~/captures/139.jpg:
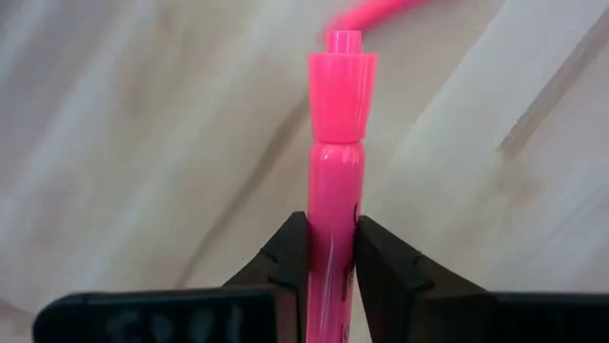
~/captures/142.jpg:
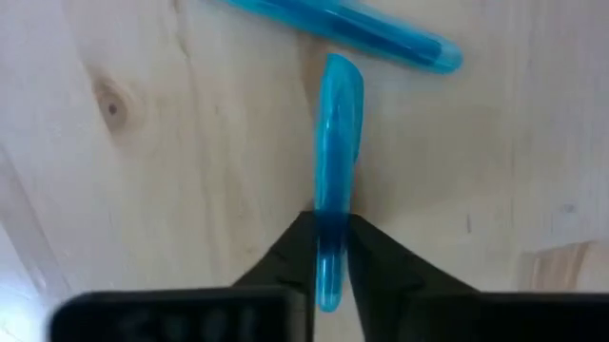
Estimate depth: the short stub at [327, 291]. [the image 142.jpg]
Roughly 10.6 centimetres

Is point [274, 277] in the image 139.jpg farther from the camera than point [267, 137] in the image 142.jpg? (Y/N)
N

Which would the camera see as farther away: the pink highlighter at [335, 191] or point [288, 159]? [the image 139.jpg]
Point [288, 159]

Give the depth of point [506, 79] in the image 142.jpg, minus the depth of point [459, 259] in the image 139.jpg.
-5.7 centimetres

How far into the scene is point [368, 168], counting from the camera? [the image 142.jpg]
Roughly 10.5 centimetres

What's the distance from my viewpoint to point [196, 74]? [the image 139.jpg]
Roughly 13.0 centimetres

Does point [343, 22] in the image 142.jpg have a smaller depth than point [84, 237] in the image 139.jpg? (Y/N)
Y

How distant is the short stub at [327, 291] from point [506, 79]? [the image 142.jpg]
Roughly 9.4 centimetres

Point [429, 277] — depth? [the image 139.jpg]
Roughly 6.4 centimetres

